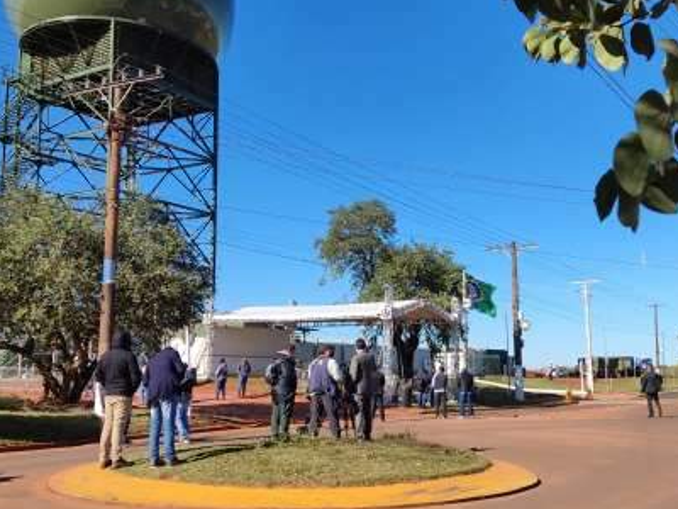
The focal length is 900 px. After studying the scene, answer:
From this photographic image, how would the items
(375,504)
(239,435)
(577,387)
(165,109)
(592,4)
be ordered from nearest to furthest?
(592,4) < (375,504) < (239,435) < (165,109) < (577,387)

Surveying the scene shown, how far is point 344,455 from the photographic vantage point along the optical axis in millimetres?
11813

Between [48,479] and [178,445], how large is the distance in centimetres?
477

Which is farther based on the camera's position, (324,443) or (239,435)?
(239,435)

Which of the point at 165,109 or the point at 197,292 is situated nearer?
the point at 197,292

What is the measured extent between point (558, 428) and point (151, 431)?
14.0m

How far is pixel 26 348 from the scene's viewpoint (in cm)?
2702

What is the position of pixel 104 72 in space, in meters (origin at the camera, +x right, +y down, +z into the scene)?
(-9.46, -7.37, 37.41)

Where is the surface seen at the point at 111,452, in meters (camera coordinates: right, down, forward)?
(-3.06, 2.66, 12.40)

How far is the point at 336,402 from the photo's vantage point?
1512cm

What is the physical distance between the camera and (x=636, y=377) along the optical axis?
3053 inches

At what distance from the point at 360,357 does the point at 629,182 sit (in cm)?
1357

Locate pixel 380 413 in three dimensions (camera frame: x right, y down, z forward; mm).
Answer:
(1334, 5072, 28822)

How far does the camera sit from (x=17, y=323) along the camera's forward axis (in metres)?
24.3

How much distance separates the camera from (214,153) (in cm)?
4067

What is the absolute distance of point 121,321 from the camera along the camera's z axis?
2490cm

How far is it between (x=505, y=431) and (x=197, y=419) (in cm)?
849

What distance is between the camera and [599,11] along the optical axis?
2277mm

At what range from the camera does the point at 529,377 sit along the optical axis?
257 ft

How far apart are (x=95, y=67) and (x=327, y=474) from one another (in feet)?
98.7

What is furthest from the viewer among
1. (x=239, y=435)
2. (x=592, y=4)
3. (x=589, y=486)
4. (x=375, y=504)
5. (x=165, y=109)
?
(x=165, y=109)

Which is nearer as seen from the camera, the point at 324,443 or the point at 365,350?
the point at 324,443

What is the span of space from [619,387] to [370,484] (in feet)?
188
